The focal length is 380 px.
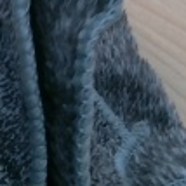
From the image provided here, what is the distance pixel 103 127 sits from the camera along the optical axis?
147mm

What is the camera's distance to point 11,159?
0.115 meters

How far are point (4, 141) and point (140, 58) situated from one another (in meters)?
0.075

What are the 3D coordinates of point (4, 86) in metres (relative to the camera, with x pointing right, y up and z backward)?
(-0.028, 0.002, -0.116)

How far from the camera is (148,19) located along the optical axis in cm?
21.1

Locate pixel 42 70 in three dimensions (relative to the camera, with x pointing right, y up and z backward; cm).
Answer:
(-1.4, 0.6, -10.5)

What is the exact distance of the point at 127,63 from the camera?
0.522ft

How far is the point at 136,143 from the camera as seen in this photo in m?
0.151

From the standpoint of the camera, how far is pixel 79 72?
0.098 m

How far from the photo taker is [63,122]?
0.347ft

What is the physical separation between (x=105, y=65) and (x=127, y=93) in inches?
0.57

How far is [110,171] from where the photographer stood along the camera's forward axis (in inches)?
5.40

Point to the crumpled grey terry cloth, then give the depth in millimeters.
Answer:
(51,101), 106 millimeters
